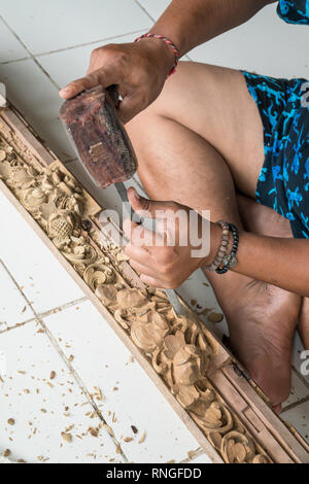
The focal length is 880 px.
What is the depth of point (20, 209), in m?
1.359
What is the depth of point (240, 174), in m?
1.329
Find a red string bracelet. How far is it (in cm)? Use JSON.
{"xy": [169, 43], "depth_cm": 114.5}
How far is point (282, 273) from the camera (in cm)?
105.1
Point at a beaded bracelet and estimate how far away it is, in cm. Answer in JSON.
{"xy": [220, 248], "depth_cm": 104.2}
